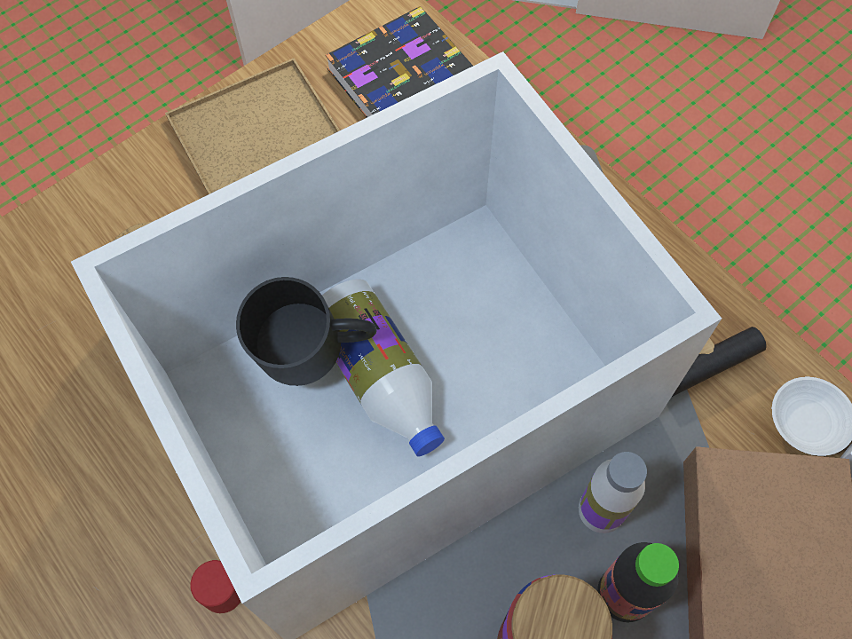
Q1. Would you say the bottle at pixel x=384, y=369 lies more than 400 millimetres from where the camera is?
[A] Yes
[B] No
A1. A

Q2. Give me the depth of the cylinder at pixel x=214, y=587.
[A] 799 millimetres
[B] 314 millimetres
[C] 1275 millimetres
[D] 501 millimetres
A2. A

Q3. In this picture, how far from the camera is the point at x=792, y=295?
[A] 1629 millimetres
[B] 3339 millimetres
A3. A

